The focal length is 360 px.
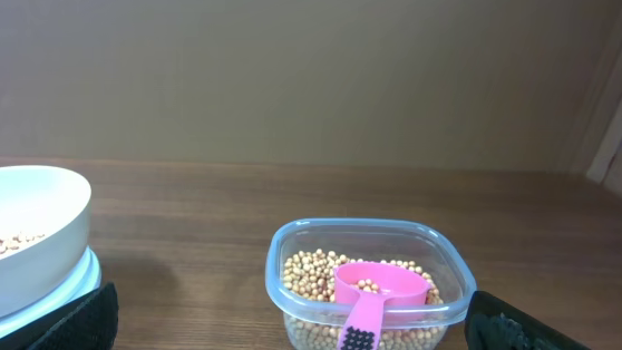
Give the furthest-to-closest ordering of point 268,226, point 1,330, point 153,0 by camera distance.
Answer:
point 153,0, point 268,226, point 1,330

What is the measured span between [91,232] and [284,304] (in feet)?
0.977

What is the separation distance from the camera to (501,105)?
61.8cm

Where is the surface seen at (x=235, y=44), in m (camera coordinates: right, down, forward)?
(-0.116, -0.201, 0.548)

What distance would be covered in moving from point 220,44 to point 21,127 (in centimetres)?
37.1

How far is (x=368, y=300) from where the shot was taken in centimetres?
25.1

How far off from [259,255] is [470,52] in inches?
17.81

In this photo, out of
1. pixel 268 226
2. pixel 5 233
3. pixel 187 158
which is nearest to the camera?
pixel 5 233

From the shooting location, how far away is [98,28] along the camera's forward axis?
1.720ft

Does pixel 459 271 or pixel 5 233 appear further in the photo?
pixel 5 233

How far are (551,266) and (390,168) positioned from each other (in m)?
0.285

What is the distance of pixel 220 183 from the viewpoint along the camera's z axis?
55.8 cm

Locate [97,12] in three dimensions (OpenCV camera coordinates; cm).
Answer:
(-31.6, -24.0, 51.4)

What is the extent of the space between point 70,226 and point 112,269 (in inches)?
4.73

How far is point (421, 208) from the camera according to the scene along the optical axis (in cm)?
52.6

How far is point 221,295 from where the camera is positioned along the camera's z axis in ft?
1.133

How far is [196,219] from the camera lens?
1.519ft

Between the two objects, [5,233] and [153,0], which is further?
[153,0]

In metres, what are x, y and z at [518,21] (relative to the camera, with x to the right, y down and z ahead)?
(0.315, -0.233, 0.561)

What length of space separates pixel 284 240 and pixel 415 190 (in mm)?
318

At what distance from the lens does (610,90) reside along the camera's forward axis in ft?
2.027

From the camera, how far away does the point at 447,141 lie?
0.640 m

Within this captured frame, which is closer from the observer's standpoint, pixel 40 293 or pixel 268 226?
pixel 40 293
